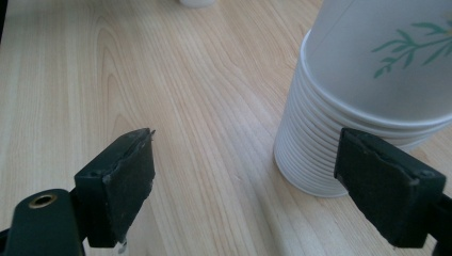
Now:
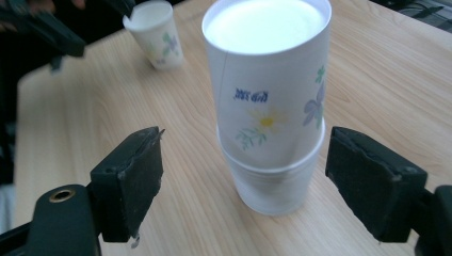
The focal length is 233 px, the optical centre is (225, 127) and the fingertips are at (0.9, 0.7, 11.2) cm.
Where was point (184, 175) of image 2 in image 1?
[208, 130]
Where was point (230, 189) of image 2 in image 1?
[265, 154]
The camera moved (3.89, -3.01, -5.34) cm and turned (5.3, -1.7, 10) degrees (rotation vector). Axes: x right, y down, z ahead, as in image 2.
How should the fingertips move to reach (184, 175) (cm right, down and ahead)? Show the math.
Match in image 1: (208, 130)
Lens distortion: small
Without the rotation = (208, 130) rotated by (-5.3, 1.7, -10) degrees = (217, 154)
Parallax in x = 217 - 184 = 33 px
Pixels from centre = 217 - 225 = -8 px
Depth = (focal length · move right - pixels from centre · move ahead) / parallax = (233 · 3.89 - (-8) · (-5.34)) / 33 = (906.37 - 42.72) / 33 = 863.65 / 33 = 26.2 cm
Right of the camera = (x - centre x) · depth / focal length = (184 - 225) · 26.2 / 233 = -4.6 cm
Down from the camera = (y - centre y) · depth / focal length = (175 - 127) · 26.2 / 233 = 5.4 cm
From the fingertips = (right, down, depth) - fingertips = (-4.6, 5.4, 26.2) - (0.9, 0.7, 11.2) = (-5.5, 4.7, 15.0) cm
Between the fingers? no
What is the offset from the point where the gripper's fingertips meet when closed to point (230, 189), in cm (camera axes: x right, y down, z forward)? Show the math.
Match in image 1: (265, 154)
Lens distortion: small
Without the rotation = (265, 154) rotated by (-5.3, 1.7, -10) degrees = (279, 168)
Parallax in x = 279 - 230 = 49 px
Pixels from centre = 279 - 225 = 54 px
Depth = (focal length · move right - pixels from centre · move ahead) / parallax = (233 · 3.89 - 54 · (-5.34)) / 49 = (906.37 - (-288.36)) / 49 = 1194.73 / 49 = 24.4 cm
Right of the camera = (x - centre x) · depth / focal length = (230 - 225) · 24.4 / 233 = 0.5 cm
Down from the camera = (y - centre y) · depth / focal length = (189 - 127) · 24.4 / 233 = 6.5 cm
From the fingertips = (right, down, depth) - fingertips = (0.5, 6.5, 24.4) - (0.9, 0.7, 11.2) = (-0.4, 5.8, 13.2) cm
Between the fingers? no
